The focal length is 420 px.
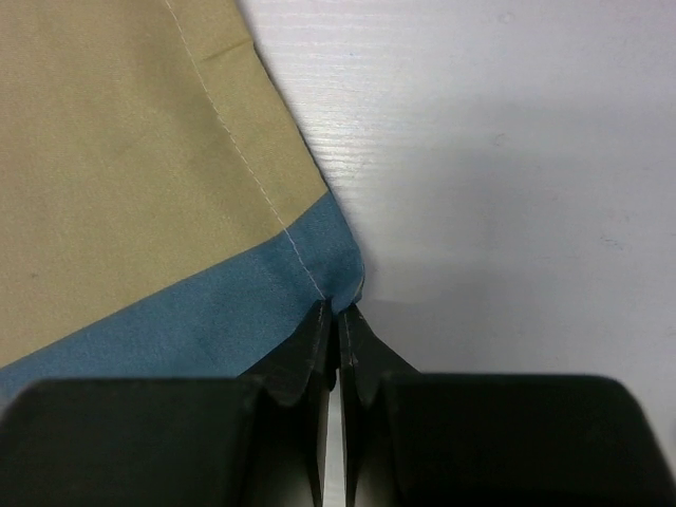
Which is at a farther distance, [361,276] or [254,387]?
[361,276]

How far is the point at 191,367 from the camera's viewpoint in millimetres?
154

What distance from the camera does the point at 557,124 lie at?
5.49 inches

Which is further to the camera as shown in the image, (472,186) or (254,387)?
(472,186)

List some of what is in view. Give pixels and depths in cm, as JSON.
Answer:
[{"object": "placemat", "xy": [137, 191], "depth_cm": 15.0}]

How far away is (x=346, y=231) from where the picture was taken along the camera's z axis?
14.8 centimetres

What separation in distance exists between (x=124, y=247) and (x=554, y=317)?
0.159m

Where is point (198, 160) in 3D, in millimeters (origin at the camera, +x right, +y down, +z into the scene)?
(-48, -33, 147)

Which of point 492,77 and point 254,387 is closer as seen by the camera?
point 254,387

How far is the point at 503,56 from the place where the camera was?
0.454ft

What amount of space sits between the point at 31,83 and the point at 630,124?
0.211 m

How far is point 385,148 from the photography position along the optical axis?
0.147 meters

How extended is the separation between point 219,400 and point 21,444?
15 millimetres

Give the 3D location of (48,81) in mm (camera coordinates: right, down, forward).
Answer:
(-104, -62, 150)

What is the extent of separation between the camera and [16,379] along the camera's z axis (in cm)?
16.1

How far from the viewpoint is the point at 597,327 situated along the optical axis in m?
0.147

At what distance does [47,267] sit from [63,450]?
154 mm

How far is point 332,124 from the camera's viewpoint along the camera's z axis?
147 millimetres
